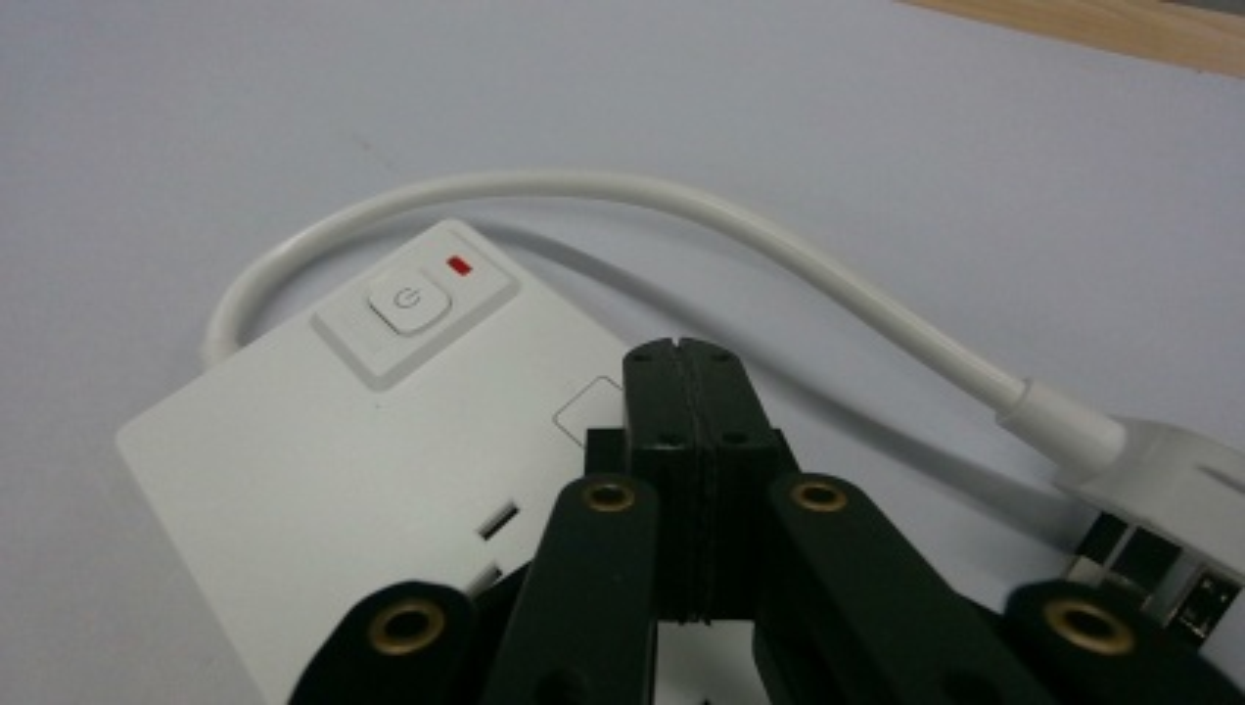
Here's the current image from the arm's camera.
Do you know how wide the power button at (409, 301) is? [m]
Answer: 0.013
